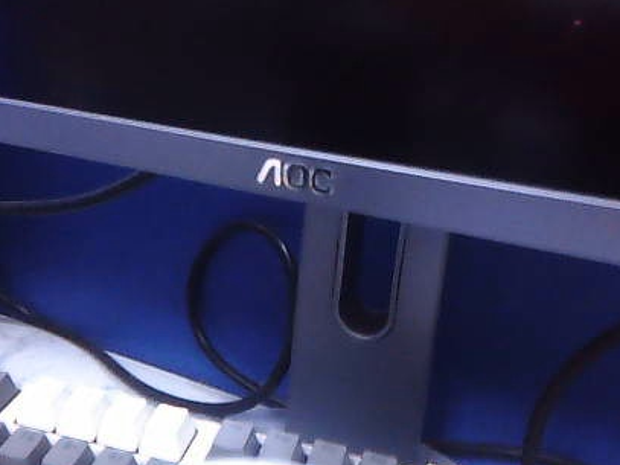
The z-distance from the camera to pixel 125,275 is 392 millimetres.
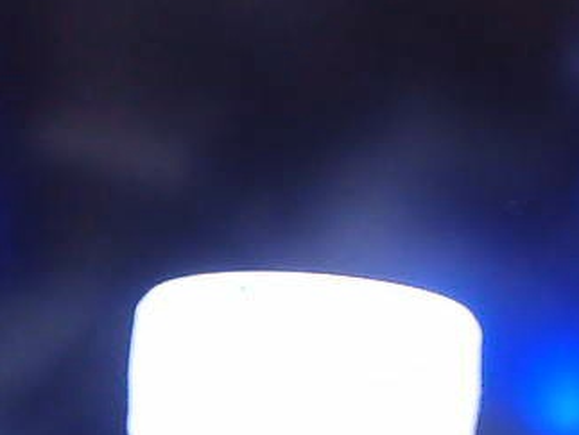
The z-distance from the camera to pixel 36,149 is 298 millimetres.
